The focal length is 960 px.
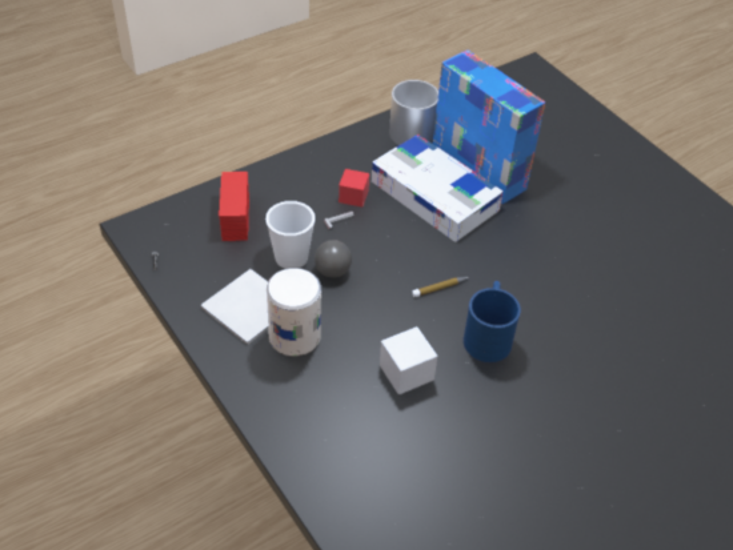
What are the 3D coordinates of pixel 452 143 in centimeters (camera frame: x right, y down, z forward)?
(14.5, -22.3, 161.5)

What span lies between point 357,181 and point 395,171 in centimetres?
6.5

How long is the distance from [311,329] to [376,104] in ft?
5.406

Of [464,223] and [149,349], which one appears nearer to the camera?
[464,223]

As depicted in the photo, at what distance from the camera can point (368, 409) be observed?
1306 mm

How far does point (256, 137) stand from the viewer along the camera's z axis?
274.2cm

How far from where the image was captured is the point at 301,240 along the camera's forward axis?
1.420 metres

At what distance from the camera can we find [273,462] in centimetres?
124.6

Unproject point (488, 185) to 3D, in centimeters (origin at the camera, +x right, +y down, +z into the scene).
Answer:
(19.8, -14.5, 155.1)

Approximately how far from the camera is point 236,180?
1.521 meters

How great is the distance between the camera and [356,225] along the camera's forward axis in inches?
60.67

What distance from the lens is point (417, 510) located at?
1207mm

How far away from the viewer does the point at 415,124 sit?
5.356ft

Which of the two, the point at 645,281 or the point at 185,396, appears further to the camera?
the point at 185,396

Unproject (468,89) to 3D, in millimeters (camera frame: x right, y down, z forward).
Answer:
(161, -293, 1515)

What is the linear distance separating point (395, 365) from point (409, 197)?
1.174 feet

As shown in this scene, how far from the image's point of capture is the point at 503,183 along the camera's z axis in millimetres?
1558

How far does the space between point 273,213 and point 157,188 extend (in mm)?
1227

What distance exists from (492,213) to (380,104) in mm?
1375

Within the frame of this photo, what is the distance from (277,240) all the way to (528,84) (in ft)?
2.173
